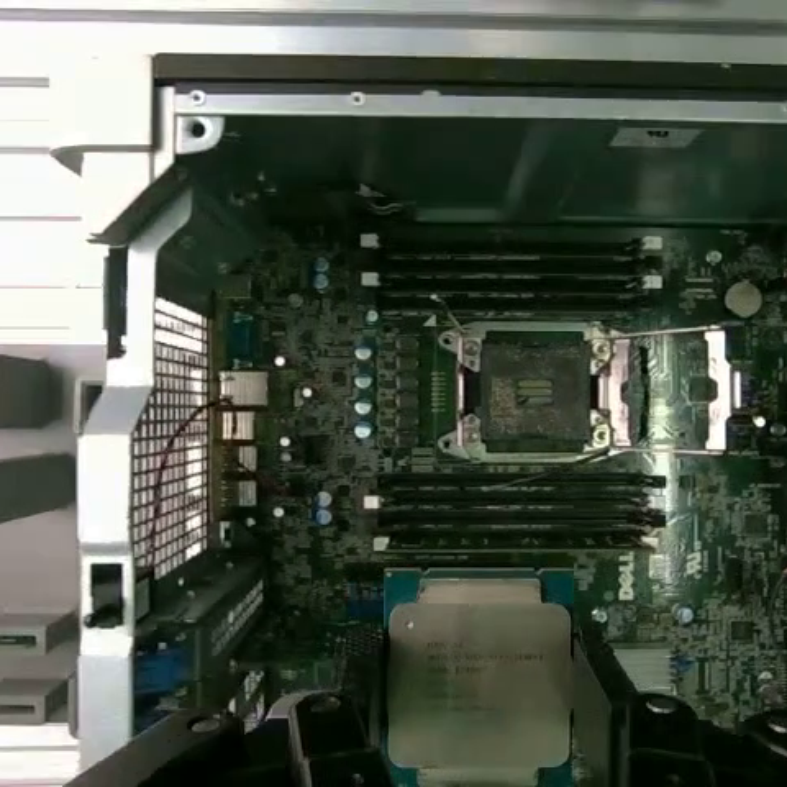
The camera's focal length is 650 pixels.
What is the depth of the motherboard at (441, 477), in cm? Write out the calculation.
Actual size ≈ 29.6 cm
Opposite edges: (223, 477), (776, 477)
Size in pixels = 776 - 223 = 553 px
Depth = focal length · actual size / size in pixels = 650 · 29.6 / 553 = 34.8 cm
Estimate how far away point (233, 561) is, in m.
0.325
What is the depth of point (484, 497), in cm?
34.9
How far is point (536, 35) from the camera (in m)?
0.377
